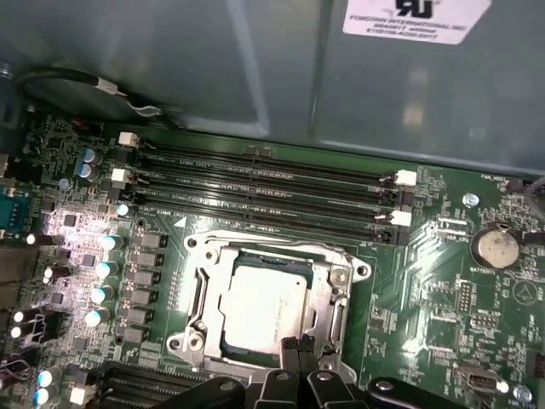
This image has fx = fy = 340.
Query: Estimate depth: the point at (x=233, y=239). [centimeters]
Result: Around 18.5 cm
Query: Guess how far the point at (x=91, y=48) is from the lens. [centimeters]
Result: Around 12.7 cm
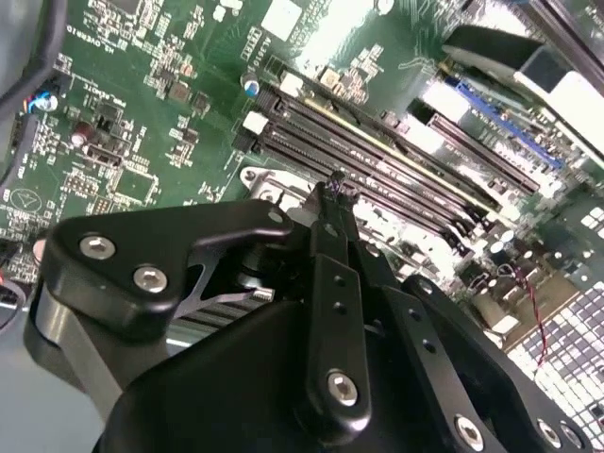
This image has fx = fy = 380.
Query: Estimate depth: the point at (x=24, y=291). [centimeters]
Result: Around 19.6 cm
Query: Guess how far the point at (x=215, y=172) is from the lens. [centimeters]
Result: Around 17.9 cm
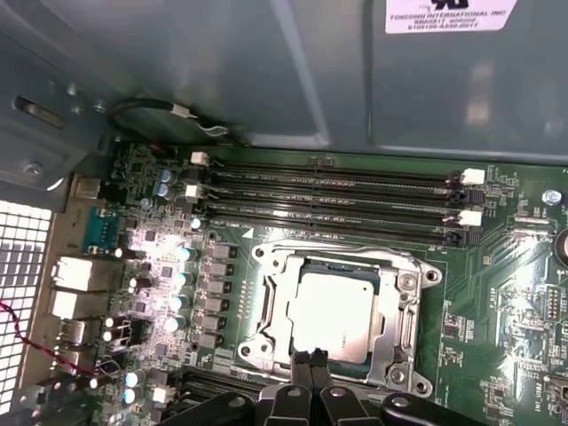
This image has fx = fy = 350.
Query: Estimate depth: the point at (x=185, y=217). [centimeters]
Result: Around 22.1 cm
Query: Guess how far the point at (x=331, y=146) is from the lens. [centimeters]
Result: Around 19.9 cm
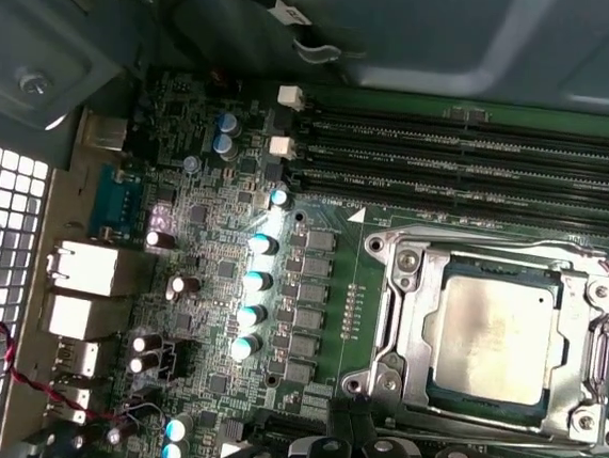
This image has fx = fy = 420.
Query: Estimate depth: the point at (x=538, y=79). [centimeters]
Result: Around 14.6 cm
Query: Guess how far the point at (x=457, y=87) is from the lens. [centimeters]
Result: Around 16.5 cm
